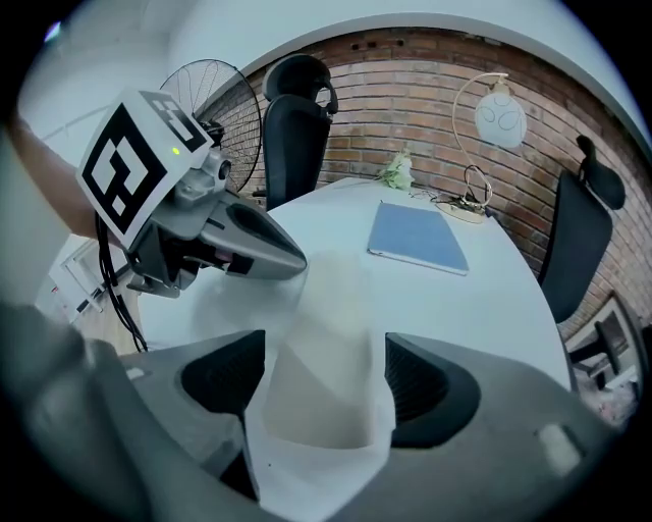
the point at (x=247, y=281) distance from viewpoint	18.2 centimetres
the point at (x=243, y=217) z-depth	14.1 centimetres
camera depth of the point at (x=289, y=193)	42.9 centimetres
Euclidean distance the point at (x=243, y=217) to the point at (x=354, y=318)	14.7 centimetres
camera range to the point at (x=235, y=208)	12.5 centimetres
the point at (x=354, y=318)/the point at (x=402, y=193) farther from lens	the point at (x=402, y=193)
